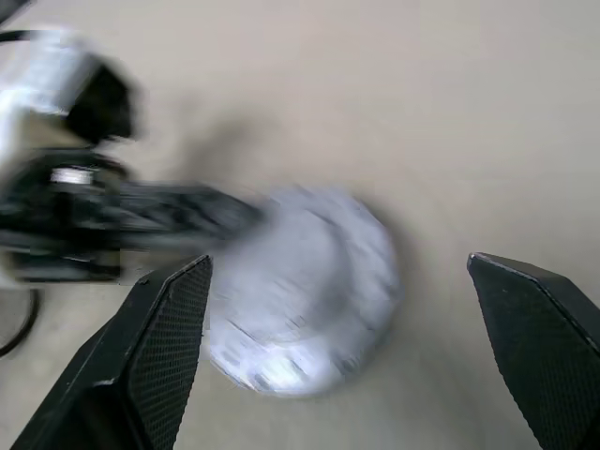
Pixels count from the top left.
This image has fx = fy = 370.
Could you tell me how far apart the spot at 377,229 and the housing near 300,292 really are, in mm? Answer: Estimated: 46mm.
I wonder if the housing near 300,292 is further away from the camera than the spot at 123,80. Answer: no
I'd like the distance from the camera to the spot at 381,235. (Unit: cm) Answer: The depth is 17cm.
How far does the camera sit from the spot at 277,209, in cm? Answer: I'd estimate 18cm.
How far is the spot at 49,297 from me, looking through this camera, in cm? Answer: 25cm, roughly.
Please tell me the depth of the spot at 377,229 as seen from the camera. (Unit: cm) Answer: Approximately 17cm.
